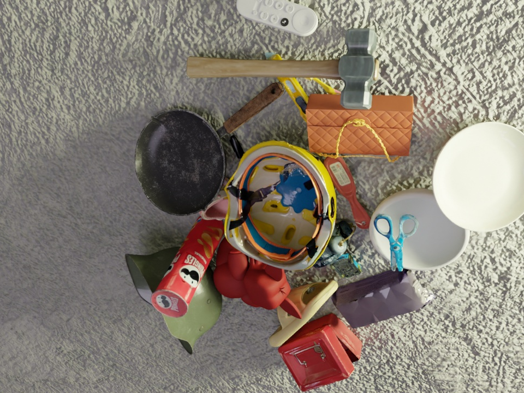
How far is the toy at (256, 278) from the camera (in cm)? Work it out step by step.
Opposite edges: (215, 266), (290, 306)
True size across the view ≈ 17.8 cm
Apparent size = √((290 − 215)² + (306 − 266)²) = 85 px
Focal length ≈ 500 px
Distance = focal length × true size / apparent size = 500 × 17.8 / 85 = 104.7 cm
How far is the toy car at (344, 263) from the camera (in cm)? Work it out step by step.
Opposite edges: (341, 255), (358, 274)
True size across the view ≈ 5.3 cm
Apparent size = √((358 − 341)² + (274 − 255)²) = 25 px
Distance = focal length × true size / apparent size = 500 × 5.3 / 25 = 106.0 cm
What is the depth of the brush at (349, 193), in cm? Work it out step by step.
Opposite edges: (332, 158), (366, 229)
True size across the view ≈ 14.9 cm
Apparent size = √((366 − 332)² + (229 − 158)²) = 79 px
Distance = focal length × true size / apparent size = 500 × 14.9 / 79 = 94.3 cm
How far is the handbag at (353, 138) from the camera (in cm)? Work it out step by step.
Opposite edges: (307, 123), (411, 125)
True size across the view ≈ 17.8 cm
Apparent size = √((411 − 307)² + (125 − 123)²) = 104 px
Distance = focal length × true size / apparent size = 500 × 17.8 / 104 = 85.6 cm
